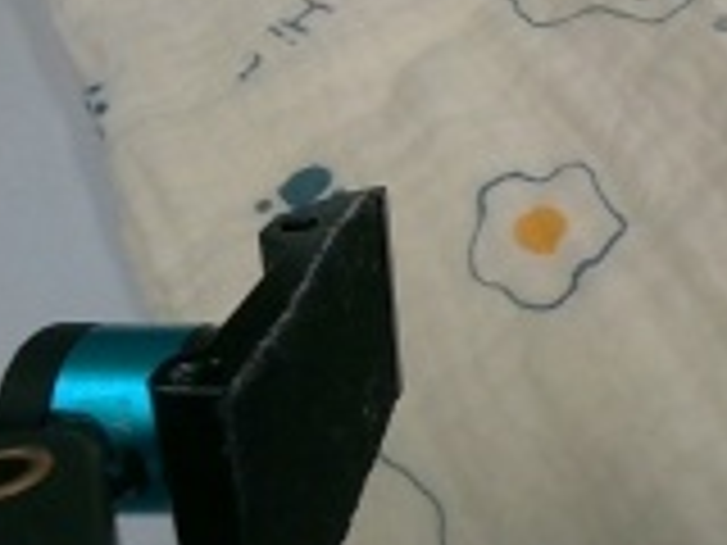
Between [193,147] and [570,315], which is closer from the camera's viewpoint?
[570,315]

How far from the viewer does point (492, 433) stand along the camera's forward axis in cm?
15.5

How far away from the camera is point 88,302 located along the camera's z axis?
20.4cm

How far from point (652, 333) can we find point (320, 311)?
83 mm

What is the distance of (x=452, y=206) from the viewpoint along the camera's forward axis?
7.22 inches

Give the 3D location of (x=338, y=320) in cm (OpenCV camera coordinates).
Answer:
(-0.2, 0.4, 9.1)

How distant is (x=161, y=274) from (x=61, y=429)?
0.12 meters

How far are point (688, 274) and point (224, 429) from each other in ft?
0.35

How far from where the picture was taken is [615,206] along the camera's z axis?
170 millimetres

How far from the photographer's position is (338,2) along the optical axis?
0.752 feet

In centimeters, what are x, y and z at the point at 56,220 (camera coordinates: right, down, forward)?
(-6.0, -1.1, 22.0)

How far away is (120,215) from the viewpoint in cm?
21.3

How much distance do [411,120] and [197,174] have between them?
45 millimetres

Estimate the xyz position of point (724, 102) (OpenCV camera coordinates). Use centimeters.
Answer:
(6.2, -3.0, 16.2)

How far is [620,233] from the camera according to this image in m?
0.17

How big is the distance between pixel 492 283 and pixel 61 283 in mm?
87

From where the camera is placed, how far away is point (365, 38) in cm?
21.9

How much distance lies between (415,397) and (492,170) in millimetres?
47

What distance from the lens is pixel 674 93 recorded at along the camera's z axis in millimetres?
171
